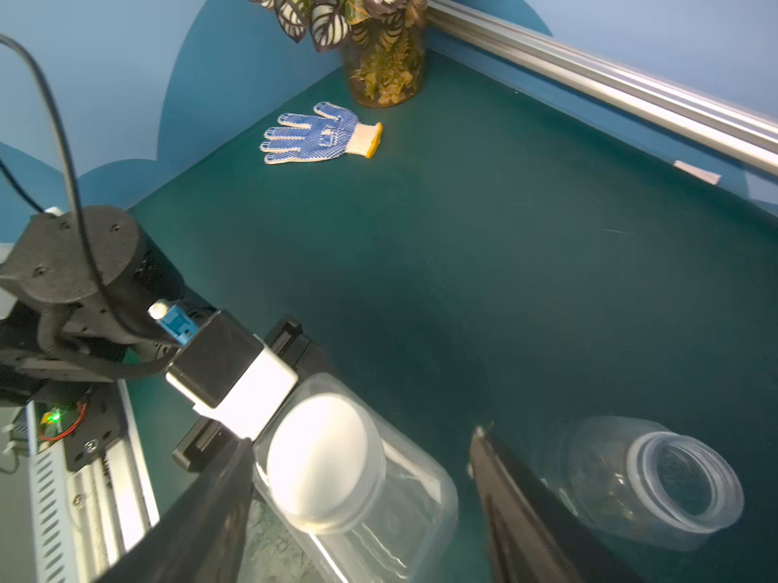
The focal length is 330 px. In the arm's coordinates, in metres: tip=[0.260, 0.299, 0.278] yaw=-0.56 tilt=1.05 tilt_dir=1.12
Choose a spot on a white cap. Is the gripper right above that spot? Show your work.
White cap: at (325, 462)
Spot straight below the gripper: (364, 462)
Error right in the picture ≈ -0.012 m
Error up in the picture ≈ 0.000 m
Picture right, in the arm's axes = (cos(yaw), sin(yaw)) = (cos(-0.56), sin(-0.56)) = (0.847, -0.531)
Picture up, in the arm's axes = (-sin(yaw), cos(yaw)) = (0.531, 0.847)
Move = error right * picture right + error up * picture up = -0.012 * (0.847, -0.531) + 0.000 * (0.531, 0.847) = (-0.010, 0.006) m
New position = tip + move = (0.260, 0.299) + (-0.010, 0.006) = (0.250, 0.305) m
Length of the move = sqrt((-0.010)^2 + 0.006^2) = 0.012 m
Lined up (within 0.02 m)? 0.012 < 0.02, so yes
